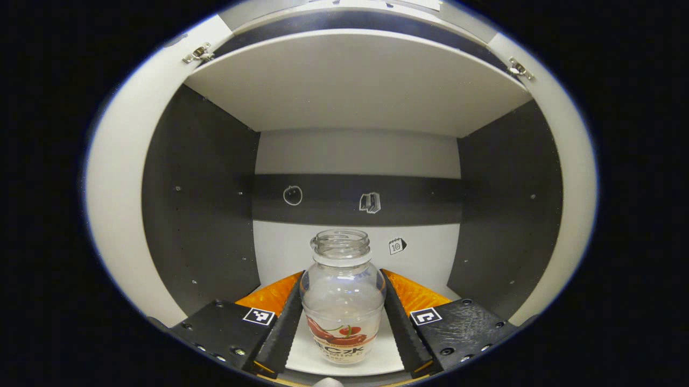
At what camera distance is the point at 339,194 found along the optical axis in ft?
1.108

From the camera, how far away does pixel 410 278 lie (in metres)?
0.344

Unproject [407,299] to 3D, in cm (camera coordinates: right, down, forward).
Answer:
(3.7, 7.4, 8.7)

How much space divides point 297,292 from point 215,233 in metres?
0.205

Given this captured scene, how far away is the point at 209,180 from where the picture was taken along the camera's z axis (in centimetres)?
19.9

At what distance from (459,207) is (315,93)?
388 mm

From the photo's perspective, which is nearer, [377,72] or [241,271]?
[377,72]

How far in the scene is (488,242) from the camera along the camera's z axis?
229 millimetres

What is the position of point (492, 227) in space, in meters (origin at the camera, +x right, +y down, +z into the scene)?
(0.258, 0.062, 0.225)

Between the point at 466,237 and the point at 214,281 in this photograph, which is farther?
the point at 466,237

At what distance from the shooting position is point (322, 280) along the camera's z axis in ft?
0.324

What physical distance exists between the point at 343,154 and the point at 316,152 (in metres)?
0.055

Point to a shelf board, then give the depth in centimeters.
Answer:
(355, 80), 17.6 centimeters

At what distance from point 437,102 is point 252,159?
1.210 feet

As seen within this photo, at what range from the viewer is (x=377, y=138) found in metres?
0.340

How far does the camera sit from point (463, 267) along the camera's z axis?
291 mm

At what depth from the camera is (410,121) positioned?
0.951ft
